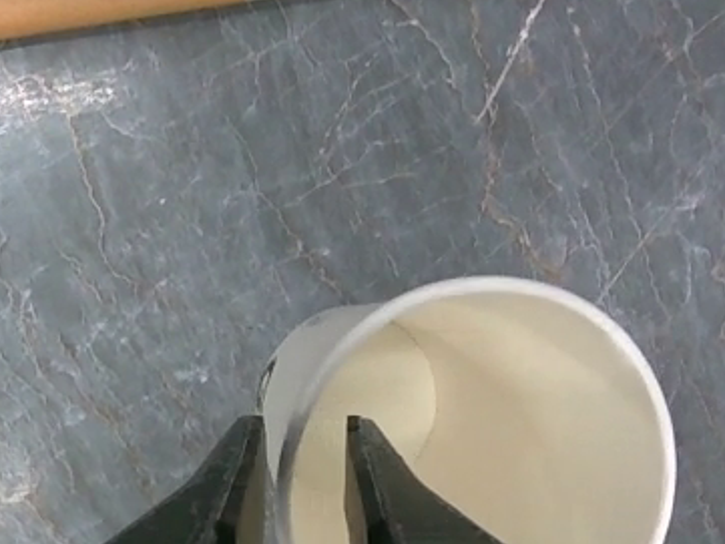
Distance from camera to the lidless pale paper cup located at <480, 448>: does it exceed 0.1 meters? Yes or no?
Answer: yes
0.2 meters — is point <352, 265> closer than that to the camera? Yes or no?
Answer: no
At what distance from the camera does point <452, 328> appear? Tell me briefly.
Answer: Roughly 0.210 meters.
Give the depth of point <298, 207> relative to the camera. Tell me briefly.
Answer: It's 0.259 meters away.
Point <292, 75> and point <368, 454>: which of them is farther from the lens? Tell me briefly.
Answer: Point <292, 75> is further.
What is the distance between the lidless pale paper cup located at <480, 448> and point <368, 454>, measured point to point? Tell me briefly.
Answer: I get 0.101 meters.
